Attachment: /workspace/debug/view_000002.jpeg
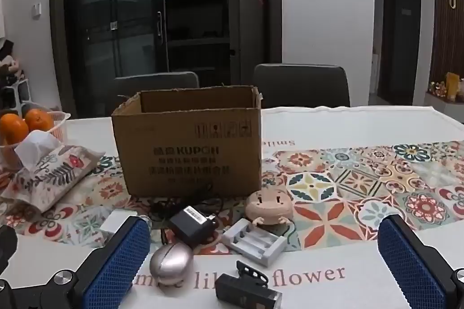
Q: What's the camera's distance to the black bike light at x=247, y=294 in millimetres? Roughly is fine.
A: 248mm
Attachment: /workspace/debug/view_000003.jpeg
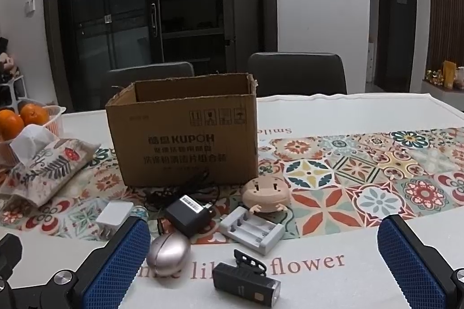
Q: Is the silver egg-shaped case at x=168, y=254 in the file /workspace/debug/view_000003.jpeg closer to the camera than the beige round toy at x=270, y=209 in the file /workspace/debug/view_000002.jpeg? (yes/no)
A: yes
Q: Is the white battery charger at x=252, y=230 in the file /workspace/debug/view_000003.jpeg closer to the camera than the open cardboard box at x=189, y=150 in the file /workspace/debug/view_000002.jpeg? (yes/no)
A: yes
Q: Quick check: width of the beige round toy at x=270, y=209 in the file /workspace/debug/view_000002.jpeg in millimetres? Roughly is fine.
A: 66mm
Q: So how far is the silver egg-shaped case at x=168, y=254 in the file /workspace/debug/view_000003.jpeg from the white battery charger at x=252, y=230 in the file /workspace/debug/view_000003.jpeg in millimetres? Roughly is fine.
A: 114mm
